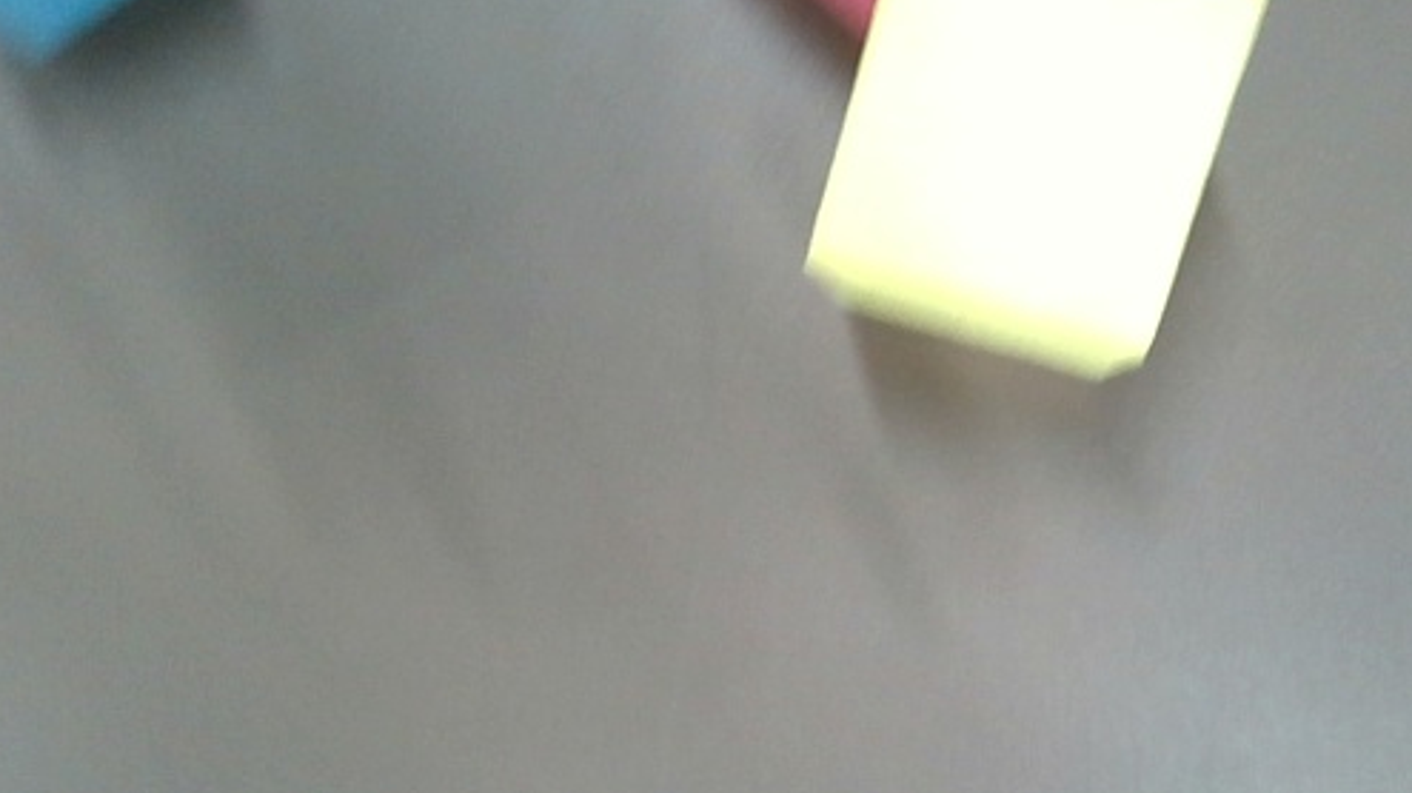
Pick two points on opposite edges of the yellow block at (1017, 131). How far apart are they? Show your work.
Physical size ≈ 6.1 cm
Opposite edges: (854, 84), (1205, 185)
Size in pixels = √((1205 - 854)² + (185 - 84)²) = 365 px
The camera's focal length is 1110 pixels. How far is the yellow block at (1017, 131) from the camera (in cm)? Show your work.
Distance = focal length · physical size / size in pixels = 1110 · 6.1 / 365 = 18.6 cm
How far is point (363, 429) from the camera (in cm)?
26.0
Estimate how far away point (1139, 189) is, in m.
0.182
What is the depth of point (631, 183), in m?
0.249
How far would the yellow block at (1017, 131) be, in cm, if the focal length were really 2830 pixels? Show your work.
Distance = focal length · physical size / size in pixels = 2830 · 6.1 / 365 = 47.3 cm
